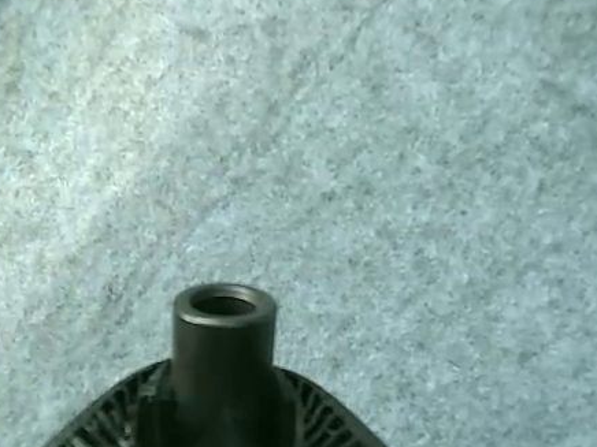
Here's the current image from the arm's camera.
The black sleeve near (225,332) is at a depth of 10 cm.
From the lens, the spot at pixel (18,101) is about 22 cm away.
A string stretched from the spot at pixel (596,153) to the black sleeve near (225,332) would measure 11 cm.
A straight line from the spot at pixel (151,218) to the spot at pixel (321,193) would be 6 cm long.
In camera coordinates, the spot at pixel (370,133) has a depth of 18 cm.
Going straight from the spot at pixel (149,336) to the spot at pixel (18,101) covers 11 cm.
